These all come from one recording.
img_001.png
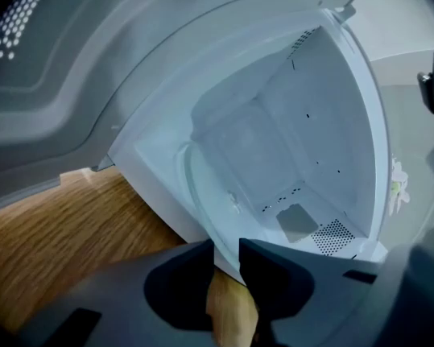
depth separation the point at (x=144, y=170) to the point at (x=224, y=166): 24 centimetres
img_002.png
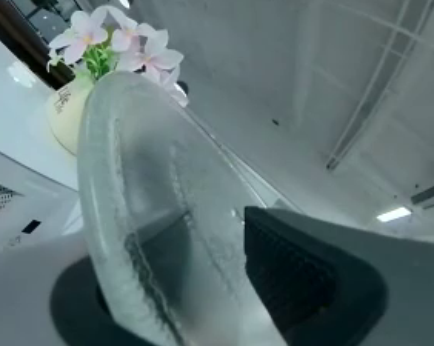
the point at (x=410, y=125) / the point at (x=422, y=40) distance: 124 centimetres
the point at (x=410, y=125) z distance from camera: 236 centimetres
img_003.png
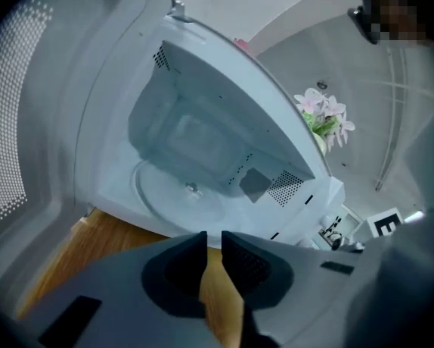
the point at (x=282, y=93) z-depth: 10 centimetres
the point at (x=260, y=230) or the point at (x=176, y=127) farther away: the point at (x=176, y=127)
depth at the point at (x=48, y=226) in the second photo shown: 22 centimetres
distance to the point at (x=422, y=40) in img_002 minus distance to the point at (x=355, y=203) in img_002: -316 centimetres
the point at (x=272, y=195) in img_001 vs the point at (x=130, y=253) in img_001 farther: the point at (x=272, y=195) in img_001
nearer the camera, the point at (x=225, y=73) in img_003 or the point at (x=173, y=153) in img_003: the point at (x=225, y=73) in img_003
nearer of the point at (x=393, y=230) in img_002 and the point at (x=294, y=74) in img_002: the point at (x=294, y=74) in img_002
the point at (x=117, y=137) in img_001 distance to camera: 7 centimetres
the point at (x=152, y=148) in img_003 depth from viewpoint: 29 centimetres
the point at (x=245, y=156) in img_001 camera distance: 32 centimetres
